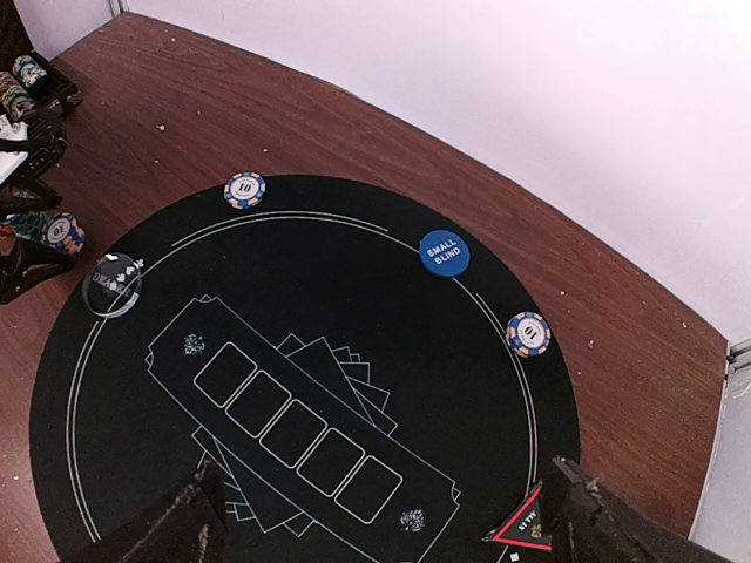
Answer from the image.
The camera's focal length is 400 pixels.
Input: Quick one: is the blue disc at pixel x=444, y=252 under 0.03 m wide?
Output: No
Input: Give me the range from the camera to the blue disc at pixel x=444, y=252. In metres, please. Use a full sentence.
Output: Measured from the camera, the blue disc at pixel x=444, y=252 is 0.365 m away.
